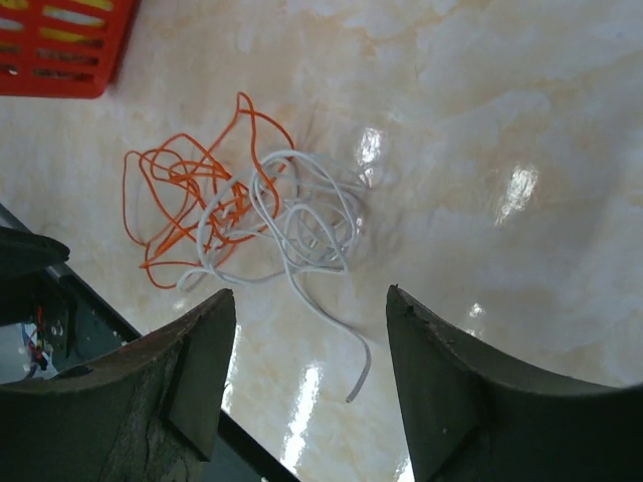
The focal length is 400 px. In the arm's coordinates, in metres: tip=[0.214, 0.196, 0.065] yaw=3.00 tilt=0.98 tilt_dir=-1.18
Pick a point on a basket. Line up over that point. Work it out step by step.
Basket: pixel (61, 45)
Spot straight below the gripper: (382, 279)
Gap right in the image: about -0.221 m
Gap up in the image: about 0.146 m
Image right, in the arm's axes = (cos(yaw), sin(yaw)) = (cos(3.00), sin(3.00)) = (-0.990, 0.141)
Image up, in the arm's axes = (-sin(yaw), cos(yaw)) = (-0.141, -0.990)
Move = gap right * image right + gap up * image up = -0.221 * (-0.990, 0.141) + 0.146 * (-0.141, -0.990) = (0.198, -0.176) m
Goal = tip + move = (0.214, 0.196) + (0.198, -0.176) = (0.412, 0.020) m
Length of the move = sqrt(0.198^2 + (-0.176)^2) = 0.265 m
Lined up before moving (within 0.02 m)? 0.265 >= 0.02, so no
